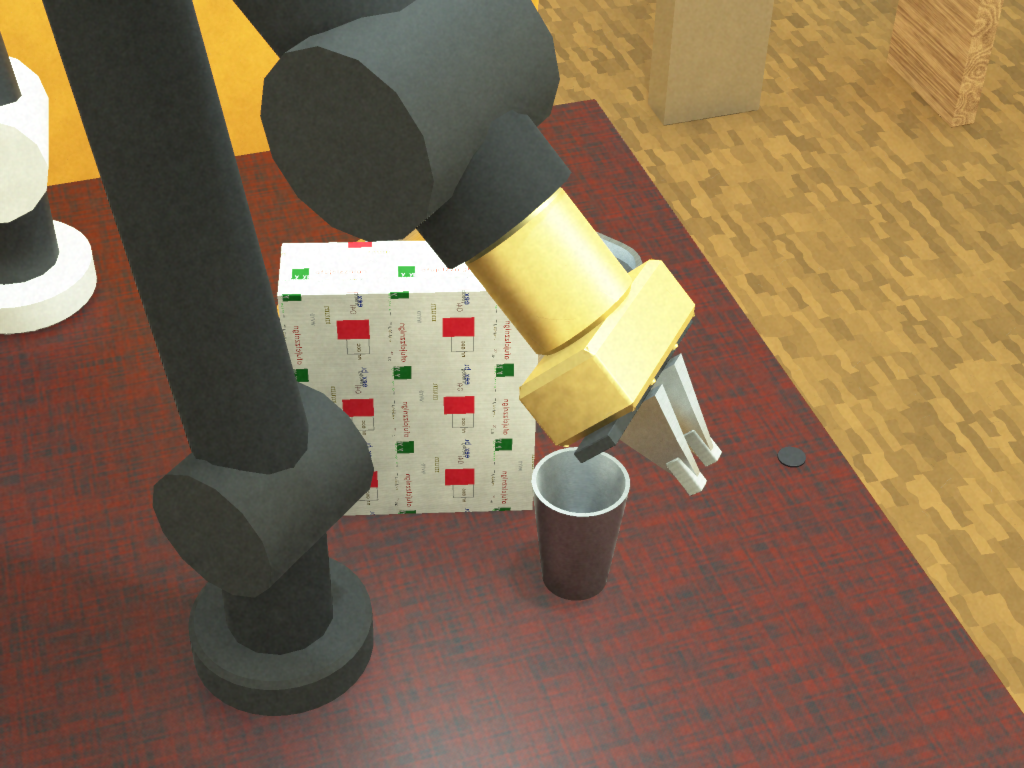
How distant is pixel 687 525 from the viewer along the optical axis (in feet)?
3.810

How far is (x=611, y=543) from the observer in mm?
1073

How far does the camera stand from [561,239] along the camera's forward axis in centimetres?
69.4

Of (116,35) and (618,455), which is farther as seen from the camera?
(618,455)

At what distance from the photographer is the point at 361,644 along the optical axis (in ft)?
3.385

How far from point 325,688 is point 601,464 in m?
0.240

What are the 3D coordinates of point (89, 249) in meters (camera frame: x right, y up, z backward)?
(-0.362, 0.115, -1.350)

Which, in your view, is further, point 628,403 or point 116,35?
point 116,35

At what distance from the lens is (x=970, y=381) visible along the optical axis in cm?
244.0

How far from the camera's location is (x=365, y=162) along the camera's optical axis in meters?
0.669

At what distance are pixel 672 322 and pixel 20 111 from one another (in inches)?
27.31

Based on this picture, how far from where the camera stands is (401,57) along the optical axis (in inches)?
25.50

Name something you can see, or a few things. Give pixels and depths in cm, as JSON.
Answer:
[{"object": "cup", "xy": [578, 536], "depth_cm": 105.1}, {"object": "coin", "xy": [791, 457], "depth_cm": 121.5}]

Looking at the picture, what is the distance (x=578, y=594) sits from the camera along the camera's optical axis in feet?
3.607

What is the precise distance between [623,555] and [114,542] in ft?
1.208

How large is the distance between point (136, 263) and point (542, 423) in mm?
272

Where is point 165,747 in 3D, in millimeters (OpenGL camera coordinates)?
(-221, -232, -1006)

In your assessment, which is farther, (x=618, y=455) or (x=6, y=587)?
(x=618, y=455)
